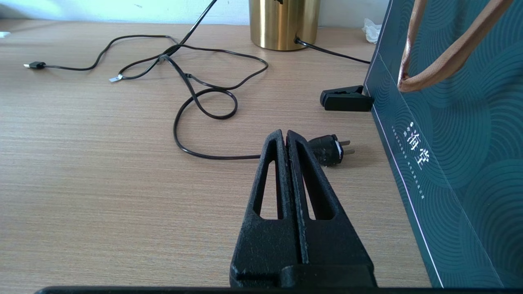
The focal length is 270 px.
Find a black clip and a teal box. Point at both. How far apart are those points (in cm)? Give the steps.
Black clip: at (342, 99), depth ≈ 33.6 cm
Teal box: at (449, 125), depth ≈ 18.7 cm
Offset across the image ≈ 5.5 cm
Depth offset = 33.6 - 18.7 = 14.9 cm
Straight-line distance = √(offset across the image² + depth offset²) = √(5.5² + 14.9²) = 15.9 cm
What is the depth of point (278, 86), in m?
0.381
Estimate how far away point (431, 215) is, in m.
0.199
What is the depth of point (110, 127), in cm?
32.0
